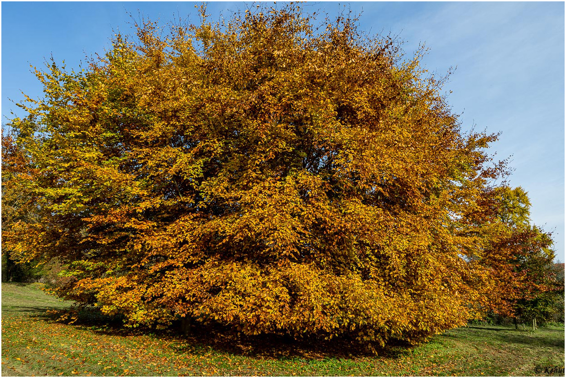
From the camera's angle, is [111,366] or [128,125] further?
[128,125]

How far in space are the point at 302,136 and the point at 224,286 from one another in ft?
17.3

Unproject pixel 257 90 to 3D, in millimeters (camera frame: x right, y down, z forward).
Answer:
(-775, -3031, 10070)

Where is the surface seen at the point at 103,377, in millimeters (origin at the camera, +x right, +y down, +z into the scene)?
(-3853, 4052, 7023)

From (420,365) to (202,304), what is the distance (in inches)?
274

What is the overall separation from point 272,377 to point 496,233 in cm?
1326

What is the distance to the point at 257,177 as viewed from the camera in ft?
33.1

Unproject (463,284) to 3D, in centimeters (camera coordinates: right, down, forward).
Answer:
(699, 370, 1264)

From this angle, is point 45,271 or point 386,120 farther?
point 45,271

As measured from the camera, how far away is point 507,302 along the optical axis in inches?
611

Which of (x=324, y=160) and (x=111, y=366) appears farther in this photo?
(x=324, y=160)

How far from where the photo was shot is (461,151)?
15445 mm

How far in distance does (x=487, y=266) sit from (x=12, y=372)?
1882cm

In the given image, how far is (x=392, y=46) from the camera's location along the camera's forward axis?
12344 millimetres

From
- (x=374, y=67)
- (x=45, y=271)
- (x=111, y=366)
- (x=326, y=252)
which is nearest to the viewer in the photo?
(x=111, y=366)

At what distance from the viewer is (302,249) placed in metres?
10.1

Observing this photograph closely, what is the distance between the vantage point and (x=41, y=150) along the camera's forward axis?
11.0m

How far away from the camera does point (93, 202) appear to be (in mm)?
11297

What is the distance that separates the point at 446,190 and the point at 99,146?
1352 cm

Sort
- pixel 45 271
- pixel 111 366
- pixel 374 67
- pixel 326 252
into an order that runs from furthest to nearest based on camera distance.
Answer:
pixel 45 271 → pixel 374 67 → pixel 326 252 → pixel 111 366

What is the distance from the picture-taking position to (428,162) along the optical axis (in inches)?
446

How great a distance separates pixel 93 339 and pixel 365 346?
28.1 feet

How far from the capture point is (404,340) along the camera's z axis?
12.4 metres
